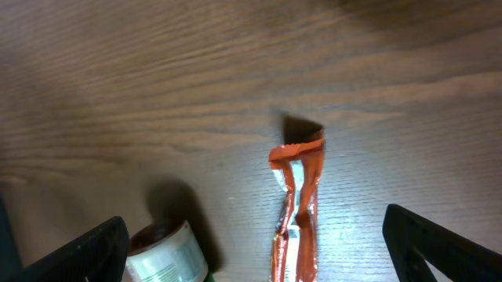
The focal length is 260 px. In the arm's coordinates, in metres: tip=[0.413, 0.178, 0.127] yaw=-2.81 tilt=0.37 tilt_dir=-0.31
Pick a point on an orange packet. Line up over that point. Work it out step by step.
Orange packet: at (295, 159)
Where the gripper would land: (292, 154)
Gap right in the picture: about 0.003 m
Gap up in the picture: about -0.004 m
Picture right, in the arm's axes = (cos(yaw), sin(yaw)) = (cos(-2.81), sin(-2.81)) = (-0.946, -0.326)
Picture up, in the arm's axes = (-sin(yaw), cos(yaw)) = (0.326, -0.946)
Move = gap right * picture right + gap up * picture up = 0.003 * (-0.946, -0.326) + (-0.004) * (0.326, -0.946) = (-0.004, 0.003) m
New position = tip + move = (0.413, 0.178) + (-0.004, 0.003) = (0.409, 0.181) m
Length of the move = sqrt((-0.004)^2 + 0.003^2) = 0.005 m
Lined up before moving (within 0.02 m)? 0.005 < 0.02, so yes
